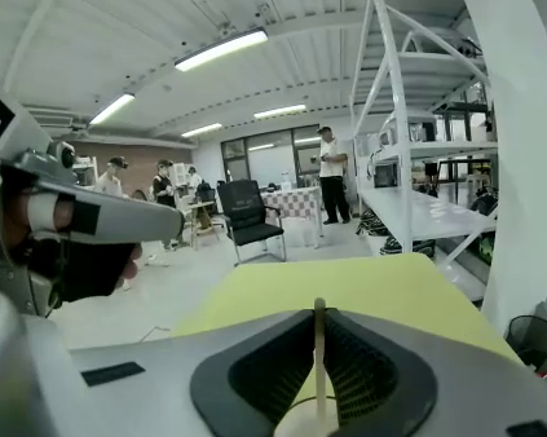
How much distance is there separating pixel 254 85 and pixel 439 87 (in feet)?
11.779

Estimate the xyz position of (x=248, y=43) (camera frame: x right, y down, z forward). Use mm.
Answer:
(-368, -1895, 1745)

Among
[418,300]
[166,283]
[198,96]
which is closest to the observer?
[418,300]

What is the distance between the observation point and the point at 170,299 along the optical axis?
6.449ft

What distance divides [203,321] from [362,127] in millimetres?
2164

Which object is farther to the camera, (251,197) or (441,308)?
(251,197)

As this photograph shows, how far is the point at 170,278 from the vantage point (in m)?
2.453

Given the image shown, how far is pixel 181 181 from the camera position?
587.5 centimetres

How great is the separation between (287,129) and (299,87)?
1146 millimetres

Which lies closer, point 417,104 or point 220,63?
point 417,104

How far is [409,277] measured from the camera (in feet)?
1.312

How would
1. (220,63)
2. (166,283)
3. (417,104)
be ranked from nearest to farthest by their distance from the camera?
(417,104) → (166,283) → (220,63)

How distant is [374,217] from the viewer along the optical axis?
80.96 inches

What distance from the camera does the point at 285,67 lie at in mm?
2904

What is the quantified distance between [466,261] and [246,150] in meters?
5.056

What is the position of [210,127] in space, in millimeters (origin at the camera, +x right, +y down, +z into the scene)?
(-1703, -2313, 4840)

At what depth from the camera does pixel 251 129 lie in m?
4.896

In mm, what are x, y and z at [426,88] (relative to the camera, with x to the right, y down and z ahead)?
(905, -829, 833)

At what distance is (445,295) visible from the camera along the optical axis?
30.2cm

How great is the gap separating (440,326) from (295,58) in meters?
3.631

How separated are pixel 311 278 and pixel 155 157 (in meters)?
6.416

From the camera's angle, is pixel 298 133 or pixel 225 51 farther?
pixel 298 133

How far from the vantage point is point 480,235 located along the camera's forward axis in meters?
0.769
